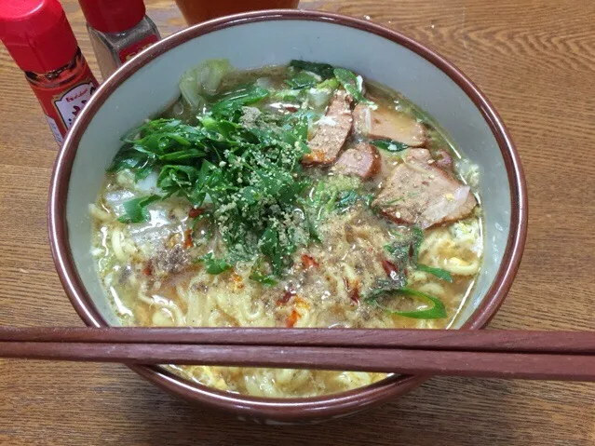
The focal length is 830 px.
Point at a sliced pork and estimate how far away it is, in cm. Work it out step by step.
Pixel: (424, 193)
Edge pixels: (384, 186), (476, 203)
Span in pixels = √((476 - 384)² + (203 - 186)²) = 94 px
Real span ≈ 3.9 cm
Depth = focal length · real span / span in pixels = 830 · 3.9 / 94 = 34.4 cm
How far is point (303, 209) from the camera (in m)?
0.34
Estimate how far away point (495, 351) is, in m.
0.26
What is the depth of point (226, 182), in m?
0.34
